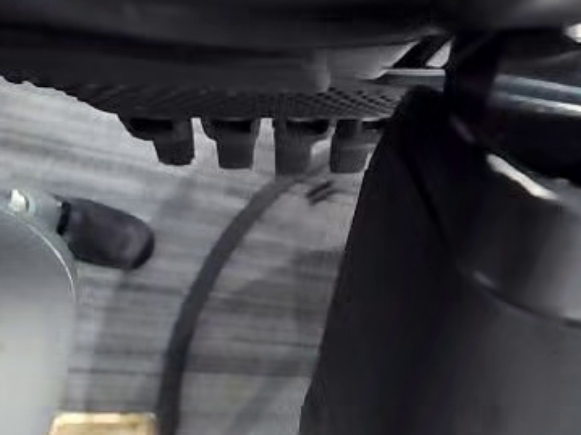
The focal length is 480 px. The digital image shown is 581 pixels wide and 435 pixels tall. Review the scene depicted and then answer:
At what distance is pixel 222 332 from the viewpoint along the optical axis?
64.4cm

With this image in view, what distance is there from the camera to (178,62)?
64mm

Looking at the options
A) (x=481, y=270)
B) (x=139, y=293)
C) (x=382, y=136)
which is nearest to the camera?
(x=481, y=270)

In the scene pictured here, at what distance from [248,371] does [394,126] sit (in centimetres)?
63.7

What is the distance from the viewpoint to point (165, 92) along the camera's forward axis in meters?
0.082

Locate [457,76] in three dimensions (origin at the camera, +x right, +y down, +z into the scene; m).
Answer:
(0.020, -0.017, 0.058)

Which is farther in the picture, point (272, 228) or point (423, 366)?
point (272, 228)

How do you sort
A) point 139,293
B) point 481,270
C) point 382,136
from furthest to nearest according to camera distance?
point 139,293 → point 382,136 → point 481,270

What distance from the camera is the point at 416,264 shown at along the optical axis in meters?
0.055

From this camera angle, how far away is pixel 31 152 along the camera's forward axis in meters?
0.548

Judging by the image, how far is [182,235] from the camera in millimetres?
619

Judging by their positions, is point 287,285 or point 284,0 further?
point 287,285

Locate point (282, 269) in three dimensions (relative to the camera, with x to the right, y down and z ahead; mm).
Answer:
(-13, 73, 680)

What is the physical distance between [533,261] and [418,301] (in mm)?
13

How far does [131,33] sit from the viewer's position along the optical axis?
0.057 meters

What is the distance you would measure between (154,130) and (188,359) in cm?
55.0

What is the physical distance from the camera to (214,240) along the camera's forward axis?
638mm

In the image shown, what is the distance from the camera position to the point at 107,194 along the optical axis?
1.906ft

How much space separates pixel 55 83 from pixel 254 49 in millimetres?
35

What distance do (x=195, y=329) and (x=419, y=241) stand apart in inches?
23.92

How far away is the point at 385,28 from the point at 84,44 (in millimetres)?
38

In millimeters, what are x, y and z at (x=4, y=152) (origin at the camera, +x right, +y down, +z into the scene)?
(-330, -74, 537)

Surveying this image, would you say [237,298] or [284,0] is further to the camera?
[237,298]
